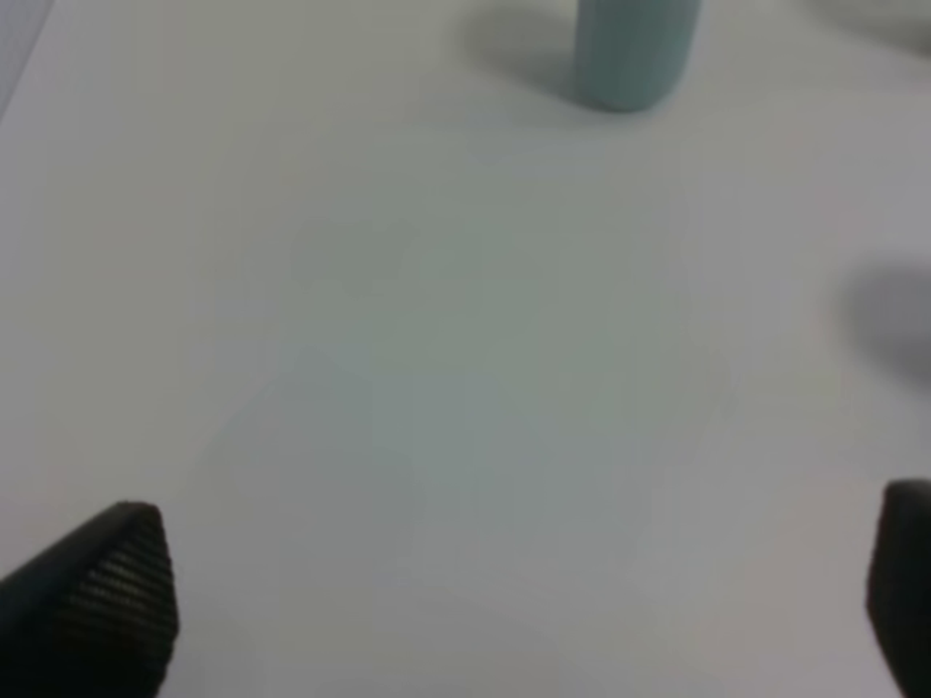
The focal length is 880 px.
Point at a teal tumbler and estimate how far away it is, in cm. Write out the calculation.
Pixel: (632, 42)
Edge pixels: (575, 55), (687, 55)
Span in the image = 687 - 575 = 112 px
Real span ≈ 5.7 cm
Depth = focal length · real span / span in the image = 880 · 5.7 / 112 = 44.8 cm
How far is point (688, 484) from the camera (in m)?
0.339
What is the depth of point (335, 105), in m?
0.494
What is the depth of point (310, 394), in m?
0.372
